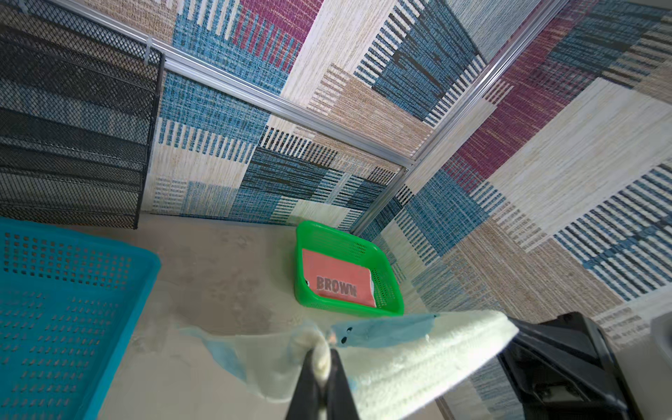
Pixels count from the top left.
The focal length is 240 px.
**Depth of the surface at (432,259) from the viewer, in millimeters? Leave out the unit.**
800

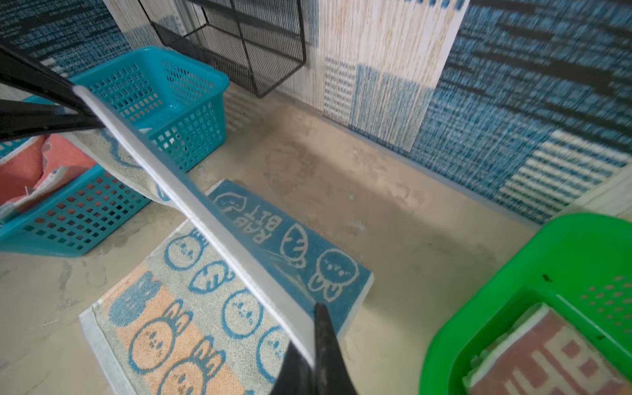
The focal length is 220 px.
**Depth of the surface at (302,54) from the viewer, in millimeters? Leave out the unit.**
408

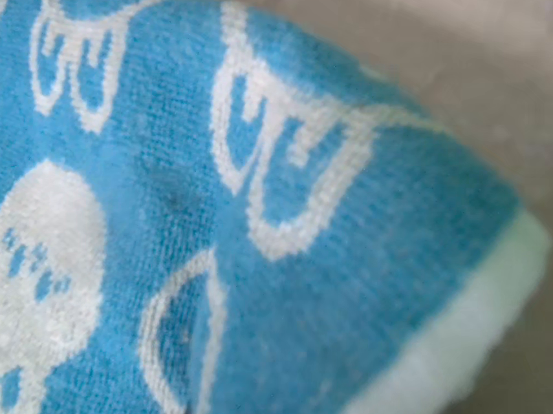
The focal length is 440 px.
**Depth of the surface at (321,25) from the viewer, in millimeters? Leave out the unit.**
97

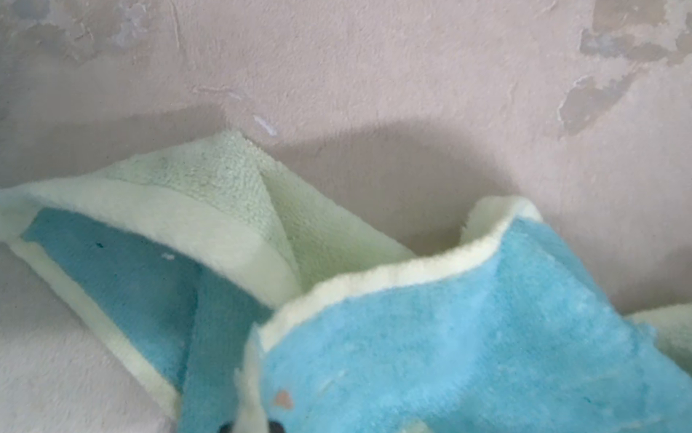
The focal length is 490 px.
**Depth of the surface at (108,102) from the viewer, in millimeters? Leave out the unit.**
149

